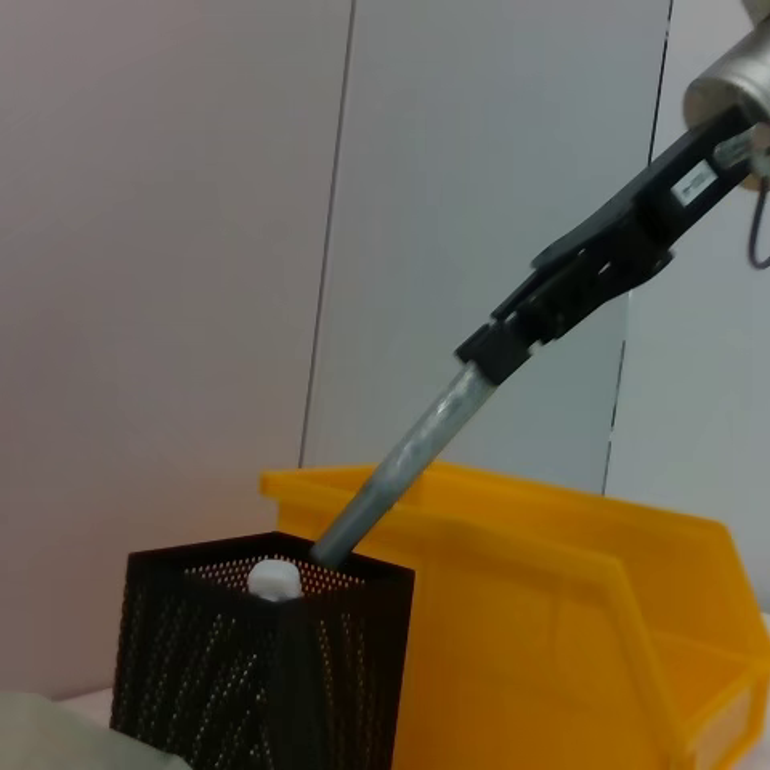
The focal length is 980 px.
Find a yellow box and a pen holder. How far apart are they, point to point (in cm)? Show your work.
Yellow box: pixel (589, 632), depth: about 36.8 cm
Pen holder: pixel (233, 680), depth: about 30.7 cm
Gap across the image: about 11.6 cm
Depth gap = 36.8 - 30.7 = 6.1 cm
Straight-line distance = sqrt(gap across the image^2 + depth gap^2) = sqrt(11.6^2 + 6.1^2) = 13.1 cm
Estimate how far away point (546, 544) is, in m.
0.378
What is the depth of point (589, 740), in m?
0.372
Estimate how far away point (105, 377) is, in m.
0.468
